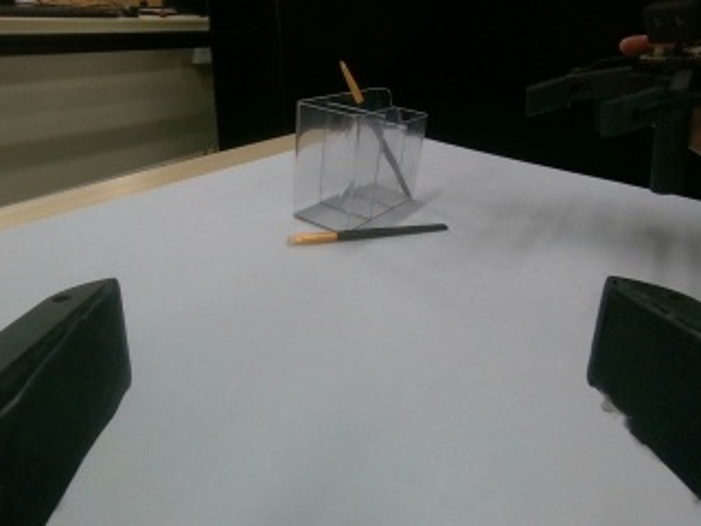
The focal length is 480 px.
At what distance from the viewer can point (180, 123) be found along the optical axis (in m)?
1.804

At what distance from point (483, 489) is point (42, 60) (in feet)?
5.251

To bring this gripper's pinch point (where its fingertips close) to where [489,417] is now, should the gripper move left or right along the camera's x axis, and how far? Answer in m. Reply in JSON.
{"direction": "right", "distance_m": 0.066}

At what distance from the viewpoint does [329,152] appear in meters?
0.374

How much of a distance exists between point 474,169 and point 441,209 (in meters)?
0.158

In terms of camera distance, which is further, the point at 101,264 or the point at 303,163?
the point at 303,163

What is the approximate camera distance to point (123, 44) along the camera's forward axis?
3.774 ft

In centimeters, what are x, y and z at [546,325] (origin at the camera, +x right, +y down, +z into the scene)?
(12.5, 4.0, 31.6)

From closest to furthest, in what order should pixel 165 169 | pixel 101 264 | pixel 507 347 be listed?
pixel 507 347, pixel 101 264, pixel 165 169

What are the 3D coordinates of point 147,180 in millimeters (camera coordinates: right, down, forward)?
(-222, -90, 500)

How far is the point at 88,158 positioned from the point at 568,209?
1521 millimetres

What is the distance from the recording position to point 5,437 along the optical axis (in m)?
0.053

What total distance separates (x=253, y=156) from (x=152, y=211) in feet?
0.783

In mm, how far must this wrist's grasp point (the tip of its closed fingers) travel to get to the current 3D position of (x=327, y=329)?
174

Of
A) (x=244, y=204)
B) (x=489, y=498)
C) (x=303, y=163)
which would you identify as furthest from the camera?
(x=244, y=204)

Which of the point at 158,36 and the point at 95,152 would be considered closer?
the point at 158,36

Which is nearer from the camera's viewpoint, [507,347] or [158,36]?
[507,347]

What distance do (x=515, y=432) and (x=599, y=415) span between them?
5.0 cm

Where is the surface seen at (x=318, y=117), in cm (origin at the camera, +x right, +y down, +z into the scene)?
(-2.5, -11.3, 36.7)

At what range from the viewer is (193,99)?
1.823 m

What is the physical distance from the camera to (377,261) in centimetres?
36.6

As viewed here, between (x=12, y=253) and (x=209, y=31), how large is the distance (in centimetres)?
125.6

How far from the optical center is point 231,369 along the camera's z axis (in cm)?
24.3

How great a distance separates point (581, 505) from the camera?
0.200 meters

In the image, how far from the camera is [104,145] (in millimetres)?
1546

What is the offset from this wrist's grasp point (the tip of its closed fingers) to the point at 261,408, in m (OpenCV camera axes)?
(-0.043, 0.063, 0.109)

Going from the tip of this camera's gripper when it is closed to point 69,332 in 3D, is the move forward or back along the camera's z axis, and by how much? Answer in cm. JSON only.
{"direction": "back", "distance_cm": 4.5}
